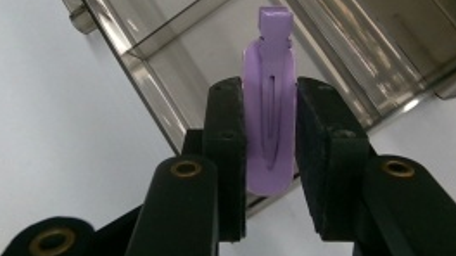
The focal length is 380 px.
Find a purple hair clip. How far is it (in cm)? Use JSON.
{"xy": [270, 111], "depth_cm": 9.7}
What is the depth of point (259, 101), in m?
0.097
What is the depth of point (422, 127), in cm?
14.5
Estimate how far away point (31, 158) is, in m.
0.163
